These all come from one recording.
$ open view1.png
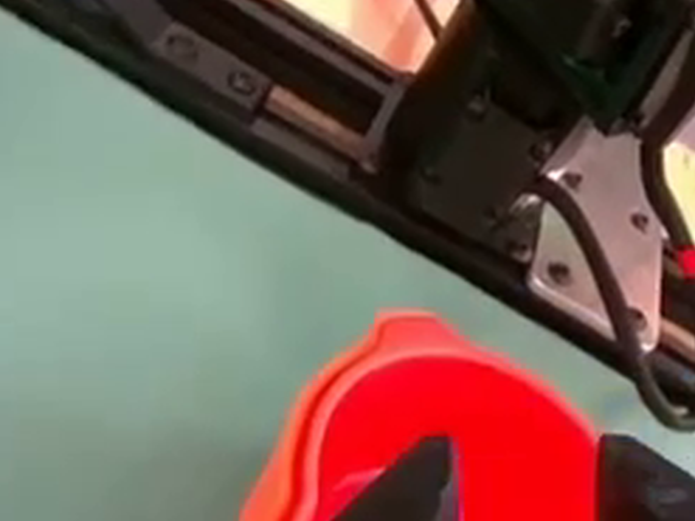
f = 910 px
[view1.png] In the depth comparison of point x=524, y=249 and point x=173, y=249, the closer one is point x=173, y=249.
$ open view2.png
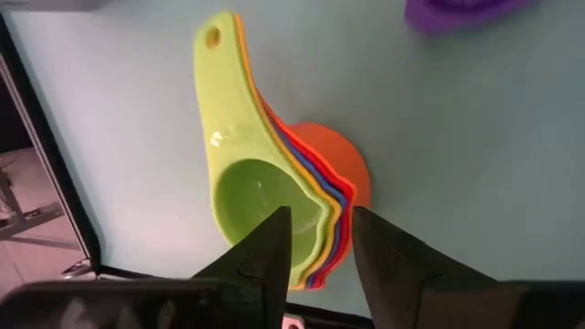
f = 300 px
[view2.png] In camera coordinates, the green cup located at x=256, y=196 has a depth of 0.179 meters.
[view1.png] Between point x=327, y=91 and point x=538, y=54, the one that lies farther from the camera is point x=327, y=91.
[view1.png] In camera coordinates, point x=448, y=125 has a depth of 0.269 meters.
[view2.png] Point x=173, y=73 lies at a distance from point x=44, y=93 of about 0.225 meters.
